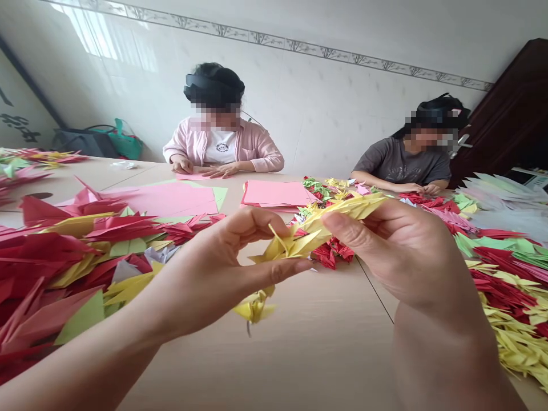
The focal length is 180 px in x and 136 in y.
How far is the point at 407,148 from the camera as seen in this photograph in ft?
2.909

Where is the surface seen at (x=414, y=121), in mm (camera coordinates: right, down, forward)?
(702, -551, 824)

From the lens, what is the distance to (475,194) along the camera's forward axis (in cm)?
79.0

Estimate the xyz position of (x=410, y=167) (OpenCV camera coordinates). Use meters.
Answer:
(0.790, -0.287, 0.960)

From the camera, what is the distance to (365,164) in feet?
3.119

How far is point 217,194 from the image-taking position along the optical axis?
65.3cm

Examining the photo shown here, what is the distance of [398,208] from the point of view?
0.110 metres

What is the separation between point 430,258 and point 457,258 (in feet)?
0.058

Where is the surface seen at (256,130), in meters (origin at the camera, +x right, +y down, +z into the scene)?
(-0.077, -0.478, 0.888)

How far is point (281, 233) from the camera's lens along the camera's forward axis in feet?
0.461

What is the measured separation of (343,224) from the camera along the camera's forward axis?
4.33 inches

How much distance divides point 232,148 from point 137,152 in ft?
4.930

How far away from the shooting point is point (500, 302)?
288mm

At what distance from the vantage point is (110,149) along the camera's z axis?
64.46 inches

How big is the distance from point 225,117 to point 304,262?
2.863ft
